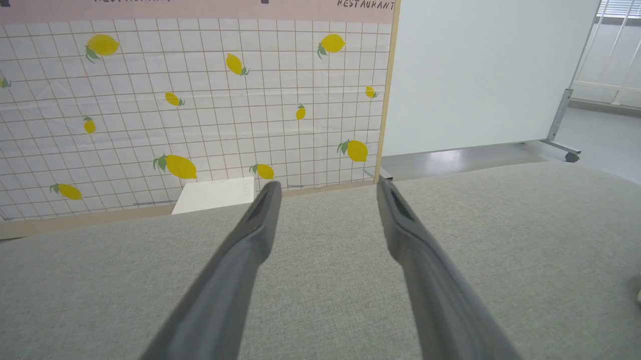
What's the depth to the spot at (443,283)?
3.0 inches.

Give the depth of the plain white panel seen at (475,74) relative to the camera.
42.4 inches.

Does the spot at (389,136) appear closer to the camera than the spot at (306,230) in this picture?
No.

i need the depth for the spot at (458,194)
14.4 inches.

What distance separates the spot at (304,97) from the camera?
30.2 inches.

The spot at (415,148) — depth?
46.6 inches.

